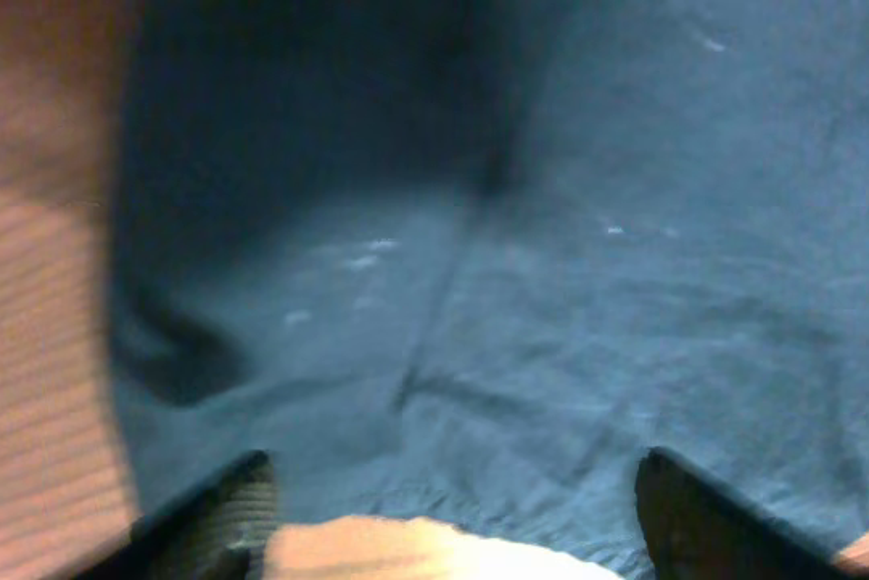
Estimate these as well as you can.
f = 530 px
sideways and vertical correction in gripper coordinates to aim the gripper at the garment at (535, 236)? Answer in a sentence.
It's 2 cm right and 3 cm up in the gripper's frame.
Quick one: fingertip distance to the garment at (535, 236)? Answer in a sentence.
Distance is 6 cm.
